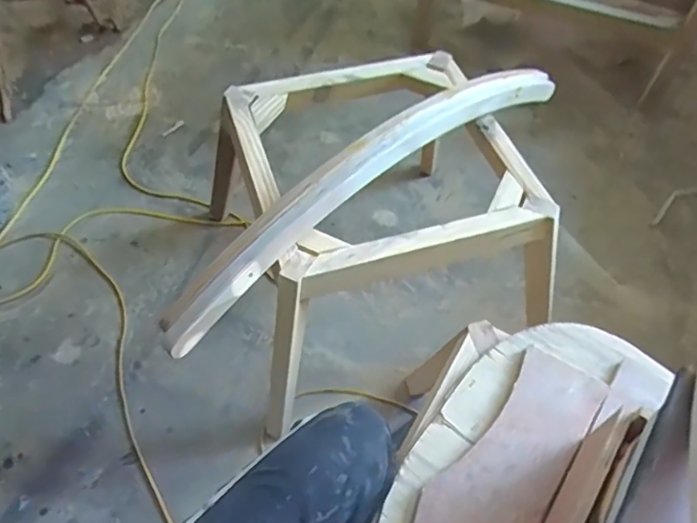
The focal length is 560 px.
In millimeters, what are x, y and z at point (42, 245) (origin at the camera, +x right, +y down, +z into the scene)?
(-689, -35, 1269)

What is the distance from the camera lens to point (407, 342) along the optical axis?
1.216 metres

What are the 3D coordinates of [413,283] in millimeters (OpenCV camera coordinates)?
(151, 51, 1307)

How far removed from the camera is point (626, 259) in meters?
1.352

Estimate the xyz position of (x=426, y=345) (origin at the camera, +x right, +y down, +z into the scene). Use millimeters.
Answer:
(168, 181, 1213)

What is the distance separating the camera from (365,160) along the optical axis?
85.0 centimetres

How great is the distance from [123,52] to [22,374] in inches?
48.79

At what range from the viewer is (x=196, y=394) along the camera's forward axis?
1086mm

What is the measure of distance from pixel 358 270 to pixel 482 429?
11.59 inches

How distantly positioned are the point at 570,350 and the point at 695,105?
1479mm

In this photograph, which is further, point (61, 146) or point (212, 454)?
point (61, 146)

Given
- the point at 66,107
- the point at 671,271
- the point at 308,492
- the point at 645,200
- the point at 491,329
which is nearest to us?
the point at 308,492

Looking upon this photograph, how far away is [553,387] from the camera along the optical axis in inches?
27.03

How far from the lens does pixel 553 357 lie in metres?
0.707

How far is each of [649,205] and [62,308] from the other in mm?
1455

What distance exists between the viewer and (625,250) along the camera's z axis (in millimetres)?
1372

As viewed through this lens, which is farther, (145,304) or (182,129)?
(182,129)

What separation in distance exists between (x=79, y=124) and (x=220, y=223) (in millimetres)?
637

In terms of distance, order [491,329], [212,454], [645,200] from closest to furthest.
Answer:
[491,329]
[212,454]
[645,200]

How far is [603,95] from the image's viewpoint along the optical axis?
1.885 m

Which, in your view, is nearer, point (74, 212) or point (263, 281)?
point (263, 281)

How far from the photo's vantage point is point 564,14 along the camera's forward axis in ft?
6.333

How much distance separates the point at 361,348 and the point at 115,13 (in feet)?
6.169
